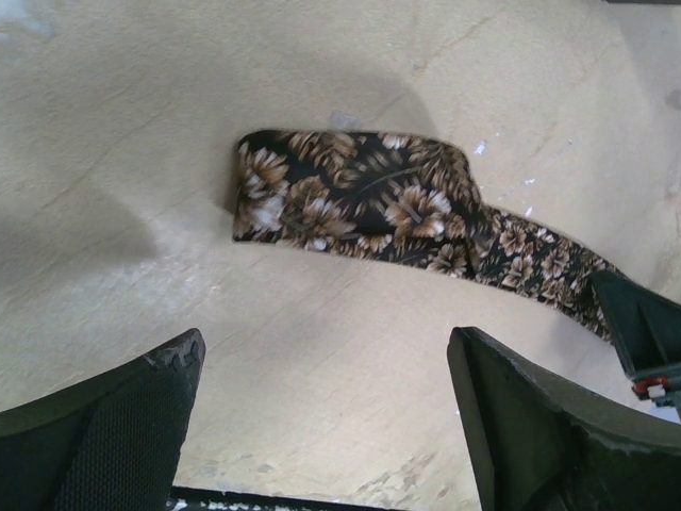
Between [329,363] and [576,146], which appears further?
[576,146]

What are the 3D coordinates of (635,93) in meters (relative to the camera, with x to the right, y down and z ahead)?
(0.189, -0.104, 0.283)

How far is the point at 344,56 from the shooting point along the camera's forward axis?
170mm

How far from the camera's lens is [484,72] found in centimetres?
21.0

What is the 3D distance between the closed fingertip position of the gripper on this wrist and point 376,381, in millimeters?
136

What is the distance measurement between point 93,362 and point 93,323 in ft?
0.057

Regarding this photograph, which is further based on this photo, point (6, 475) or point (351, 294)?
point (351, 294)

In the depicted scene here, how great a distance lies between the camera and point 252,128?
0.540 feet

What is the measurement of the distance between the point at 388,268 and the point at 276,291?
0.063m

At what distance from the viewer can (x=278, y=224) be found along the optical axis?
0.166 metres

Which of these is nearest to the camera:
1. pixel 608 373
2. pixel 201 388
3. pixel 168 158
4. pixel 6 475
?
pixel 6 475

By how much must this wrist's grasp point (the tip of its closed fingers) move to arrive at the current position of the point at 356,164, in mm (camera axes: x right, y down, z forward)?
(8, -60, 20)

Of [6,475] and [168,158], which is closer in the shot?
[6,475]

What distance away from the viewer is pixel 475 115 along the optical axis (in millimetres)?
218

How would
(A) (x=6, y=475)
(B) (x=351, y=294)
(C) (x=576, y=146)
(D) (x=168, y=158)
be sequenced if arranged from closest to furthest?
(A) (x=6, y=475), (D) (x=168, y=158), (B) (x=351, y=294), (C) (x=576, y=146)

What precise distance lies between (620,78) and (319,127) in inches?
8.12

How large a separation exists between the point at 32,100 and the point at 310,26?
88 mm

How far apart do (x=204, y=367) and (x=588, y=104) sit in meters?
0.255

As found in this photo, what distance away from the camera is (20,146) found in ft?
0.433

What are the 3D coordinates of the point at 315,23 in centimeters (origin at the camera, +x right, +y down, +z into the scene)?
(-0.9, -8.0, 15.9)

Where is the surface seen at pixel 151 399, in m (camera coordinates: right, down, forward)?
(-0.045, 0.035, 0.111)

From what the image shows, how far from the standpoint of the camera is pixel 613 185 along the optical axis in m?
0.320

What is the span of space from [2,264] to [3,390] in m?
0.049

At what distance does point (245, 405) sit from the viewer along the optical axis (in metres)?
0.224

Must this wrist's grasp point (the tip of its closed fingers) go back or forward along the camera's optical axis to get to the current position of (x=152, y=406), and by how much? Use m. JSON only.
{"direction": "back", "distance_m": 0.036}

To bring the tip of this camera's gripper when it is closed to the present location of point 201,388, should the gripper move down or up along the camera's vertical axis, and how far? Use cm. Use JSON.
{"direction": "down", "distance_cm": 3.3}

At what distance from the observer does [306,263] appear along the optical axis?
20.5cm
